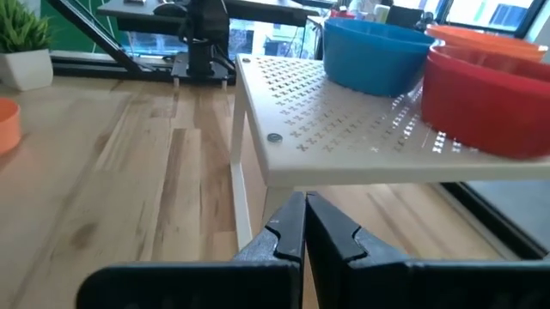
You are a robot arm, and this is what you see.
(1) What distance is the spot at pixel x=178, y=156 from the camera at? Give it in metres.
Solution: 0.398 m
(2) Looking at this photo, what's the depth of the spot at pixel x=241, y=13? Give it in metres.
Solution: 1.078 m
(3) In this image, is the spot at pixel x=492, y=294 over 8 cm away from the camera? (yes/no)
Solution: No
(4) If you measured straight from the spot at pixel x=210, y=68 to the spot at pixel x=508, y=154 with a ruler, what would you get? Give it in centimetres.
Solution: 59.0 cm
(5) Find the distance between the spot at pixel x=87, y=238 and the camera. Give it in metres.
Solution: 0.266 m
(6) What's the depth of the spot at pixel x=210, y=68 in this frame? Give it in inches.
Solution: 25.3 in
